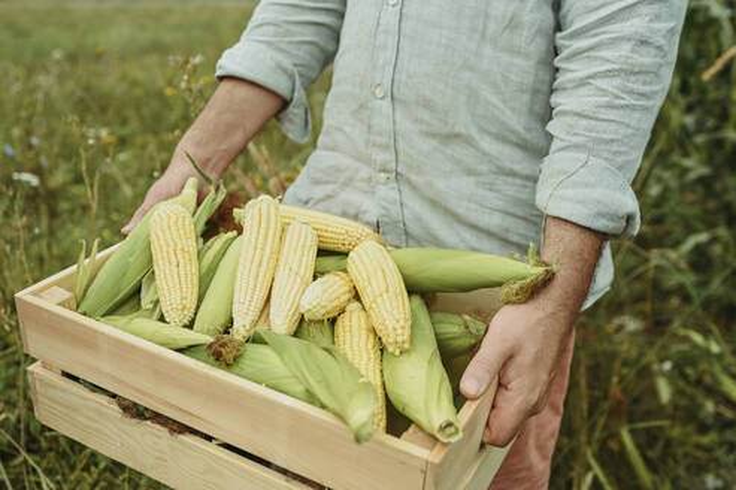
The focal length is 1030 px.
- the pale yellow corn cob seen at 256,263 ↔ the spot at pixel 55,329 distance: 216 millimeters
- the shirt cuff seen at 272,79 distance from the corn cob seen at 459,271: 437 millimeters
- nearer to lens (the spot at pixel 508,209 / the pale yellow corn cob seen at 256,263): The pale yellow corn cob seen at 256,263
